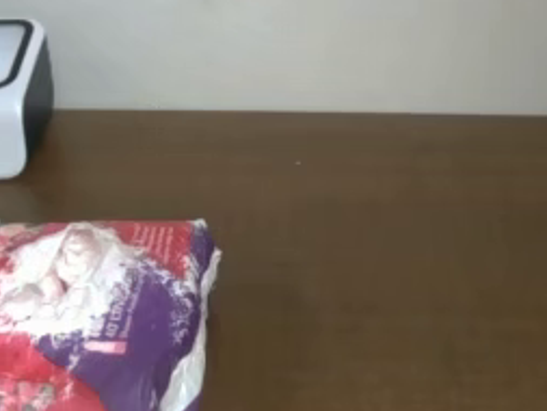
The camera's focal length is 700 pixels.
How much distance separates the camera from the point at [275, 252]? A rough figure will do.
17 inches
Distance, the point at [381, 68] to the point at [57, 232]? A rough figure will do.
14 inches
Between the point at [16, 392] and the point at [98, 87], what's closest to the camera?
the point at [16, 392]
